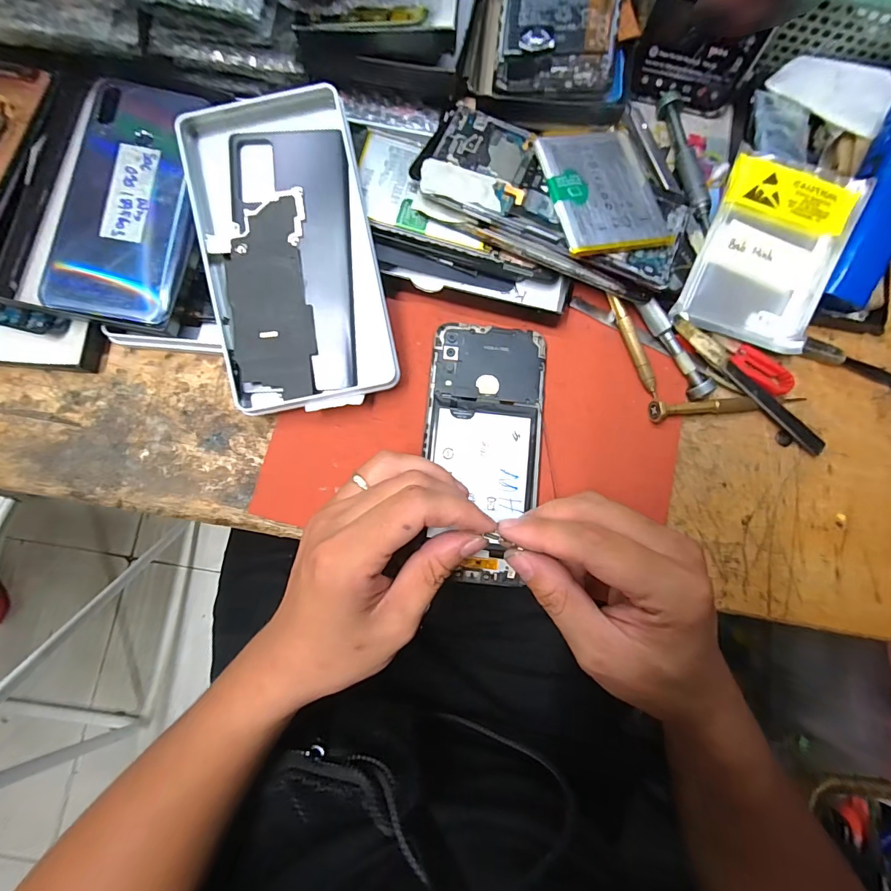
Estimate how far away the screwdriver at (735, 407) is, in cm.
28.1
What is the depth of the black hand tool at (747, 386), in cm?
28.2
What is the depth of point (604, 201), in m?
0.258
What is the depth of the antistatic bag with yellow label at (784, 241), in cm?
27.3
